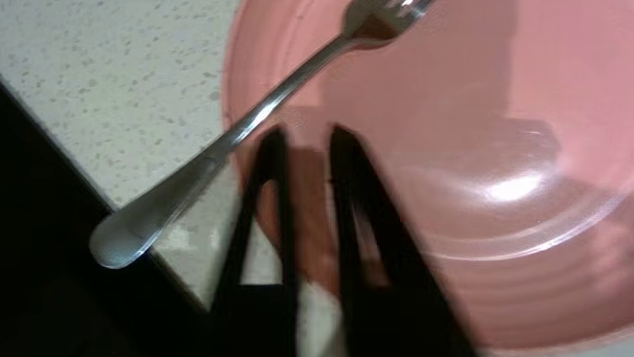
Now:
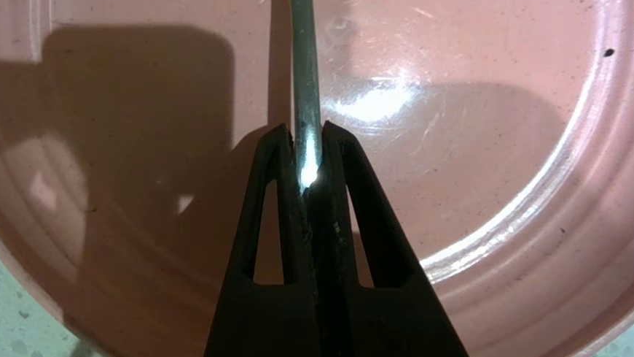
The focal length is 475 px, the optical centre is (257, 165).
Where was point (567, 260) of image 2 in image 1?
[625, 271]
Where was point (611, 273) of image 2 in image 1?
out of view
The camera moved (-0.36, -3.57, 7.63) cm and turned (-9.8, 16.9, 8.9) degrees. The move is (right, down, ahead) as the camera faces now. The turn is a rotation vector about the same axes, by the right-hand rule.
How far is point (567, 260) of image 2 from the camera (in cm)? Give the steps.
Same point in image 1: (625, 271)
Lens distortion: too large to triangulate
Depth by eye: about 12.5 cm
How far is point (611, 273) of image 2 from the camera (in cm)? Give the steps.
Same point in image 1: out of view, so can't triangulate
Depth by eye: about 12.1 cm
